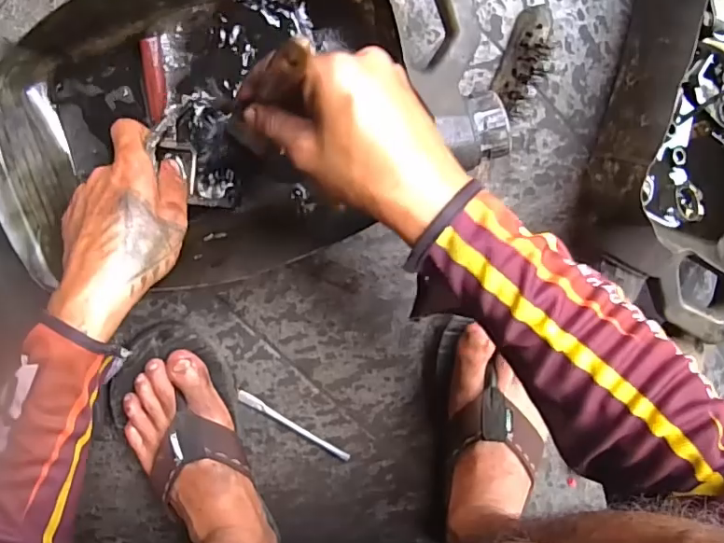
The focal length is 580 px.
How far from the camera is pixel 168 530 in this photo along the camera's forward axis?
0.500m

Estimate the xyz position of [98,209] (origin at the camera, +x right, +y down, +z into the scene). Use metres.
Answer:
(-0.153, -0.039, 0.313)

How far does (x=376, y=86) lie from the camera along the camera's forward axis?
277 mm

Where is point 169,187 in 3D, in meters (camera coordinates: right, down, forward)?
(-0.120, -0.055, 0.348)

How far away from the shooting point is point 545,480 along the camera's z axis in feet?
1.686

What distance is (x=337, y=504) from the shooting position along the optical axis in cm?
50.1

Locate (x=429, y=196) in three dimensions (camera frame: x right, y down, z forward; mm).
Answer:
(33, -36, 275)

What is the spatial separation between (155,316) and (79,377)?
15.9 centimetres

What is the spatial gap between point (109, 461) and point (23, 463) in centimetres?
21.8

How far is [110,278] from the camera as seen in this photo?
302mm

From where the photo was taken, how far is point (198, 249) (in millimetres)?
400

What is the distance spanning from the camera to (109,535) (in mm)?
499

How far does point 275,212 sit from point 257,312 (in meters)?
0.086

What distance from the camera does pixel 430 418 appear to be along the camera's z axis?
18.70 inches

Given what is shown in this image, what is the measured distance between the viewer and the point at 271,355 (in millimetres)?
463
